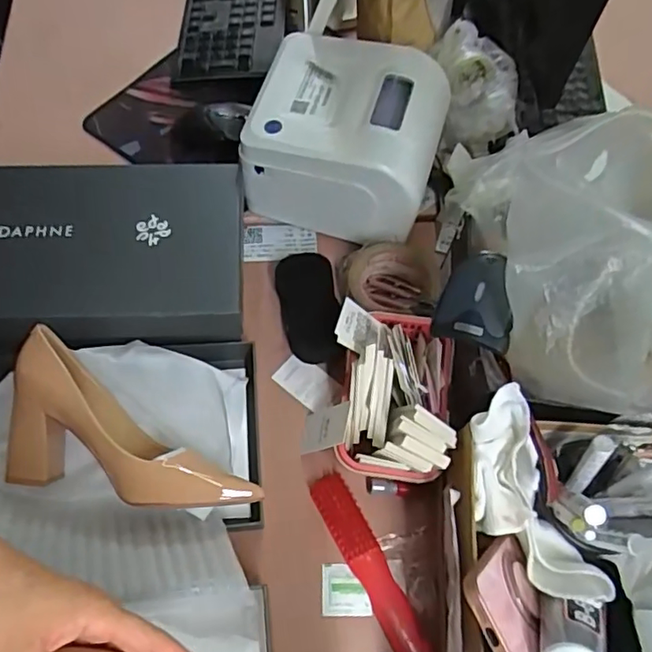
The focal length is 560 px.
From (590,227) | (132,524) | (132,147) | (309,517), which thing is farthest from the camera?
(132,147)

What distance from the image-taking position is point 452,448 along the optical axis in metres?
0.470

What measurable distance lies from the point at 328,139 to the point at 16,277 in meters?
0.325

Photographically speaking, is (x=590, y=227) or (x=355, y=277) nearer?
(x=590, y=227)

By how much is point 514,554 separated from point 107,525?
0.333 meters

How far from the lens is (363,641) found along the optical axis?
1.528 ft

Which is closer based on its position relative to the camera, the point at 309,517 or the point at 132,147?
the point at 309,517

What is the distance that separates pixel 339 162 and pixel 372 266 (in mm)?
122

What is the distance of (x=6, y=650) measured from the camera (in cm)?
26.0

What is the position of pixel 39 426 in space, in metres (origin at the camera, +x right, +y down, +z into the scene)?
(-0.256, 0.091, 0.478)

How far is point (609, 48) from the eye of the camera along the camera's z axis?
2.457 feet

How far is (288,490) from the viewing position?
1.720ft

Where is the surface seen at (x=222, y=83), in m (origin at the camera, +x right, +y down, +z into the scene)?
(-0.133, -0.303, 0.737)

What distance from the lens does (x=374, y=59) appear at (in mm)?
626

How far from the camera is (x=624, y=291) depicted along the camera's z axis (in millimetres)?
389

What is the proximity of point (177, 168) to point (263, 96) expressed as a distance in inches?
4.72

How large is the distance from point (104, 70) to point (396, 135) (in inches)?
42.66

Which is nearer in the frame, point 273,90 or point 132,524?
point 132,524

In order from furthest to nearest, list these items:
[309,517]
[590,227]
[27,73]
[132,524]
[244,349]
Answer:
1. [27,73]
2. [244,349]
3. [309,517]
4. [132,524]
5. [590,227]

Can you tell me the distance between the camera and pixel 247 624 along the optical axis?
0.428 metres

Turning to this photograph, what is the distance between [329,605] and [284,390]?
21.1cm

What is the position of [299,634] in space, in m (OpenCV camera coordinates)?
(-0.024, 0.271, 0.468)

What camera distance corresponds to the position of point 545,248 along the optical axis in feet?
1.286
